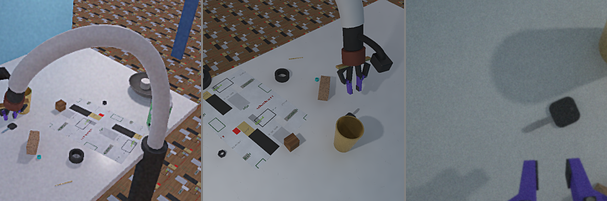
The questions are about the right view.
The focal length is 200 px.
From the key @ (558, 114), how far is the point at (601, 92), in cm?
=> 5.1
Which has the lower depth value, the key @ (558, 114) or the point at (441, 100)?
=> key @ (558, 114)
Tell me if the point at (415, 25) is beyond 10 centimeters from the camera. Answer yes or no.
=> yes
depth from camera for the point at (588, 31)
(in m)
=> 0.191
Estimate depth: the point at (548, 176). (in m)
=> 0.195
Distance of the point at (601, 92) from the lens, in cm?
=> 18.6
